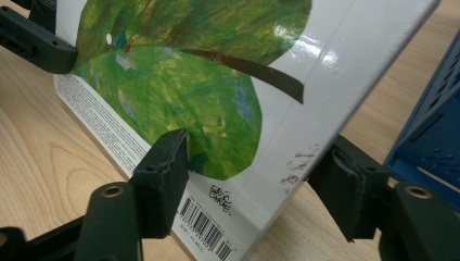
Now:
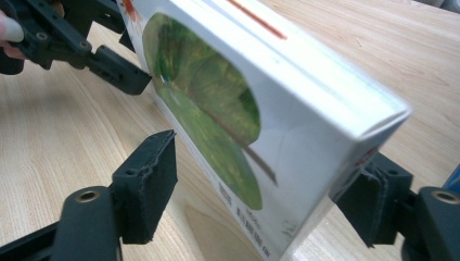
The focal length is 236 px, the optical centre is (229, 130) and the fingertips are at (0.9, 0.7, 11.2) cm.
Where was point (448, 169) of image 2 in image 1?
[395, 130]
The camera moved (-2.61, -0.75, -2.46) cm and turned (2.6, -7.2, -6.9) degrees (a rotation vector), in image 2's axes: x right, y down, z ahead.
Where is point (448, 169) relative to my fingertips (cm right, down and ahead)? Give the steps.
In image 1: (395, 130)
Lens distortion: small
With the camera's turn undone = (395, 130) rotated by (-2.6, 7.2, 6.9) degrees = (442, 165)
Shift in x = 442 - 448 = -6 px, too small to triangulate
Estimated depth ≈ 18.0 cm
Right of the camera ≈ 16.9 cm
Down from the camera ≈ 3.0 cm
From the fingertips = (right, down, depth) - fingertips = (16.9, 3.0, 18.0) - (0.9, 0.7, 11.2) = (16.0, 2.3, 6.8) cm
Between the fingers? no
